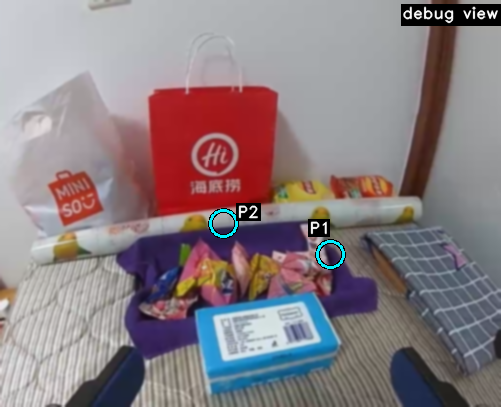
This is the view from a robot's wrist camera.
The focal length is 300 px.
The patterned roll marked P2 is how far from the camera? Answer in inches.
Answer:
21.3
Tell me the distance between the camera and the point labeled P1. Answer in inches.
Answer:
19.2
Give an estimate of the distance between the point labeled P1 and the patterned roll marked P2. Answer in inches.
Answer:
7.8
